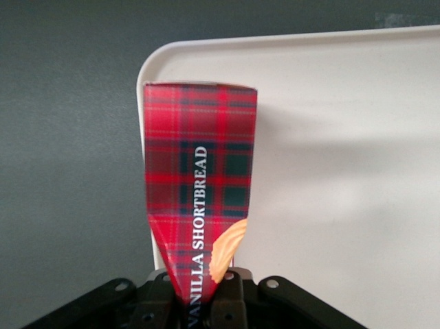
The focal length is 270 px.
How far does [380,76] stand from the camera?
0.200m

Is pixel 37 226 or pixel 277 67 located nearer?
pixel 277 67

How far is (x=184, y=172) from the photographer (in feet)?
0.334

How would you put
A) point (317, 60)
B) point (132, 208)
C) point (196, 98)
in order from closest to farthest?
point (196, 98) → point (317, 60) → point (132, 208)

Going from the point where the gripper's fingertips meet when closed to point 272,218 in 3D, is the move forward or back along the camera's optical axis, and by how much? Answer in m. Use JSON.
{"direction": "forward", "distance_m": 0.053}

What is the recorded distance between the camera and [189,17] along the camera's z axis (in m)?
0.197

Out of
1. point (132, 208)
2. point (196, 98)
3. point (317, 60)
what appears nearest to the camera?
point (196, 98)

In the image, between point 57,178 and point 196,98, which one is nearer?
point 196,98

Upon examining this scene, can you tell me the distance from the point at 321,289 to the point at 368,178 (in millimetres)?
101

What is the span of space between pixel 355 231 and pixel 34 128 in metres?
0.271

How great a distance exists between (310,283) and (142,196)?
0.158 meters

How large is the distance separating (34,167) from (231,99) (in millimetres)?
196

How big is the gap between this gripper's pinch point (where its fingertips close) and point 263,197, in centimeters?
7.4

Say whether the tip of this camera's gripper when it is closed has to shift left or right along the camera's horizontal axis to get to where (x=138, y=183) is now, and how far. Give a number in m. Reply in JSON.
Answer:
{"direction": "left", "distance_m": 0.055}

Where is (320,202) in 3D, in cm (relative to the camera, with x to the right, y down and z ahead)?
(8.0, 2.8, 21.4)

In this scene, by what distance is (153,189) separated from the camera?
0.103 meters

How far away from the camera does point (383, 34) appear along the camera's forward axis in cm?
19.4

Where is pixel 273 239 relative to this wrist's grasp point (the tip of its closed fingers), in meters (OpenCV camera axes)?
(0.054, 0.006, 0.055)

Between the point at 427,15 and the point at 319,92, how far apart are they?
9.5 centimetres

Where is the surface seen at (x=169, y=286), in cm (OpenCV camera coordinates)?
(-2.2, 4.9, 10.9)

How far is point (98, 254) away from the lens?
0.225 m

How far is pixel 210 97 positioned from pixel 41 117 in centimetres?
17.8

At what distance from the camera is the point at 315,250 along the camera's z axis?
0.220 meters

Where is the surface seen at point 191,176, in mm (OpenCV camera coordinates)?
(-12, 3, 102)

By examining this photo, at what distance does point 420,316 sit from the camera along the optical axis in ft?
0.748

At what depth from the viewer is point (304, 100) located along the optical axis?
0.667 ft

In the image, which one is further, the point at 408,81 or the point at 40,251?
the point at 40,251
